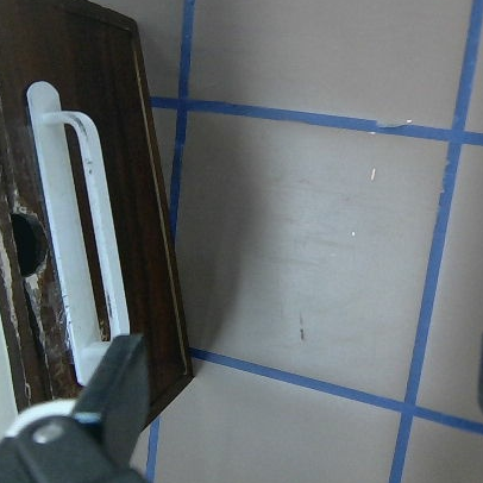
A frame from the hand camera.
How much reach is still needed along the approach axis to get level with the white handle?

roughly 20.7 centimeters

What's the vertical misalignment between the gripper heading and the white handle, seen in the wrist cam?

up: 5.6 centimeters

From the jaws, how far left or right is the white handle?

left: 15.7 centimeters

